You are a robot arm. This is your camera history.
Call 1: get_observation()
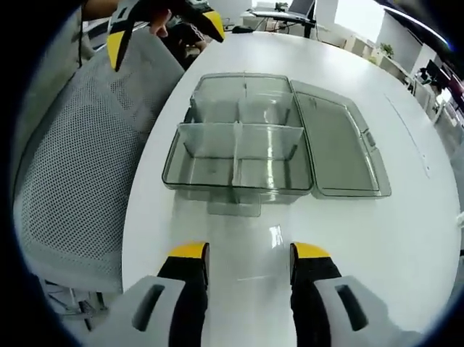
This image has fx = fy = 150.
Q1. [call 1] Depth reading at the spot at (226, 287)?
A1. 0.112 m from the camera.

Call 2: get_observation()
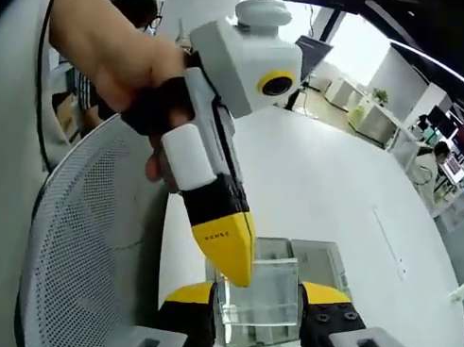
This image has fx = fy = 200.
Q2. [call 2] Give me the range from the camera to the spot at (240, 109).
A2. That's 0.155 m.

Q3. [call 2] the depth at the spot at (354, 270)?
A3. I'd say 0.327 m.

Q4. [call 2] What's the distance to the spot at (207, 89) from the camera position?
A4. The spot at (207, 89) sits about 0.113 m away.

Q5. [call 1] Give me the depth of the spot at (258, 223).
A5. That's 0.138 m.

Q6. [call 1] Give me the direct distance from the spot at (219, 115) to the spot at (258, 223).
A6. 0.145 m

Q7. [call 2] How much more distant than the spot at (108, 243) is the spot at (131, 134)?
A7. Close to 0.057 m.

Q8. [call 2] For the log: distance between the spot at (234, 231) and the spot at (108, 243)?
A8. 0.213 m or so.

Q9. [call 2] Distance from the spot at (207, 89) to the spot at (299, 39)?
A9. Roughly 1.096 m in a straight line.

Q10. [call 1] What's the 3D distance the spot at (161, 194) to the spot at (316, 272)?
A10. Looks like 0.160 m.

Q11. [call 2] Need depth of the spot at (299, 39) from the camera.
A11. Maybe 0.870 m.

